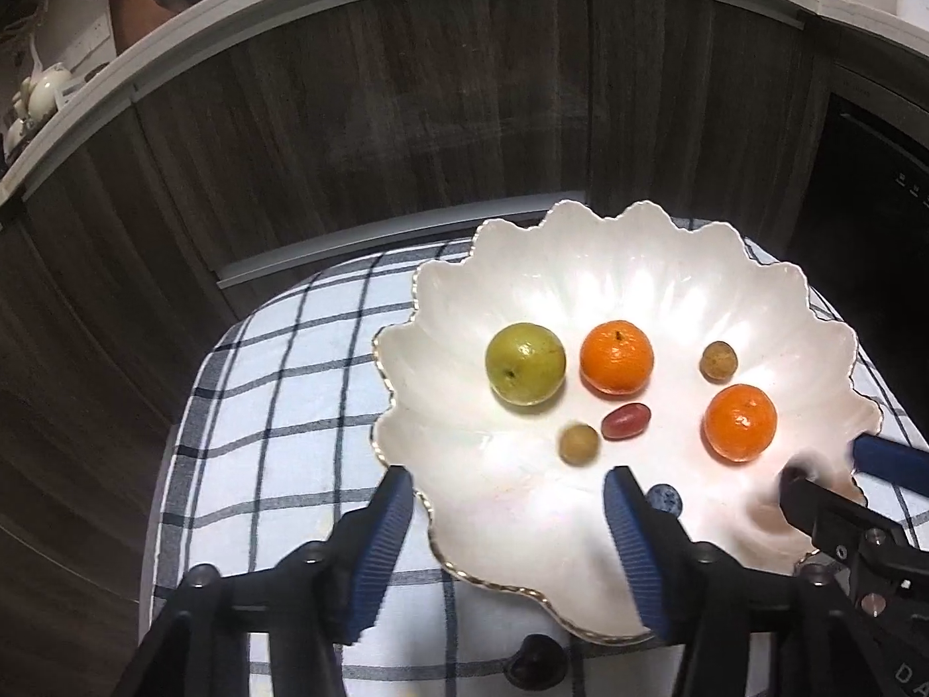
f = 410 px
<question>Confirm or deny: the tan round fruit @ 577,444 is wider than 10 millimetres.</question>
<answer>yep</answer>
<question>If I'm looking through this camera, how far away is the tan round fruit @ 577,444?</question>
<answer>roughly 217 millimetres</answer>
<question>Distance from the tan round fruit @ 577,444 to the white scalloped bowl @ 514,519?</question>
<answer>roughly 53 millimetres</answer>
